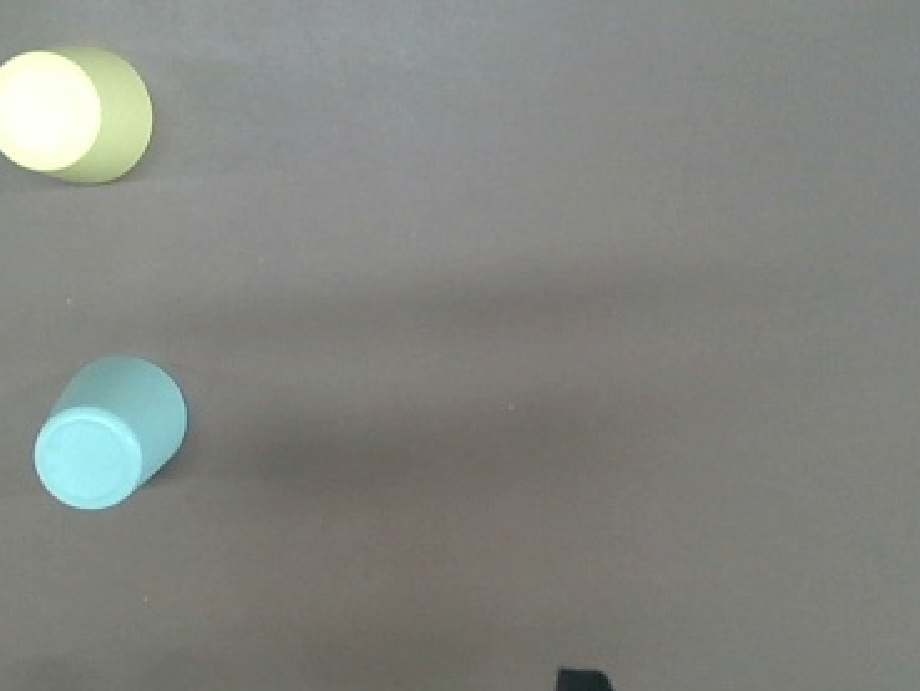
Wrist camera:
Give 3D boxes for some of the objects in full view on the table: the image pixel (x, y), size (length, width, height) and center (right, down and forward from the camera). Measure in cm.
light blue cylinder: [118, 420], [6.7, 6.5, 8.2], [-18.8, 4.5, 51.9] cm

